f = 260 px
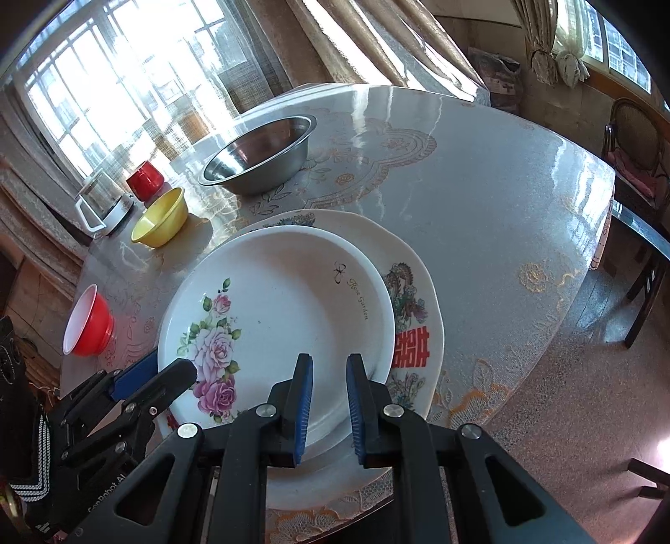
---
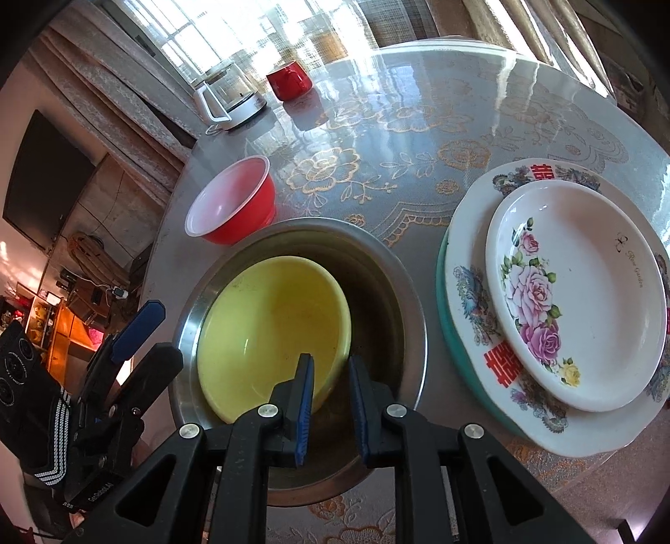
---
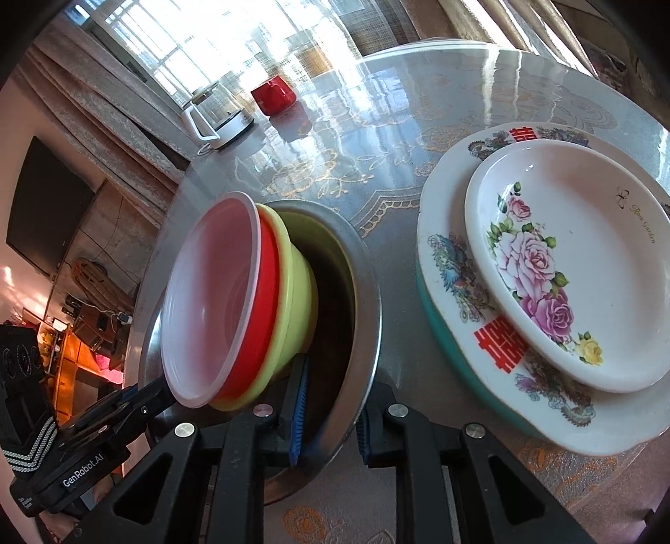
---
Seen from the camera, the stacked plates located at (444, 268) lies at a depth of 100mm.
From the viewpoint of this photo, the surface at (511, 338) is 79mm away.
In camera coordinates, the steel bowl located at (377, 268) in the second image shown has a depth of 132mm.
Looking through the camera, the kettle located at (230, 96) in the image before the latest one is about 460mm away.
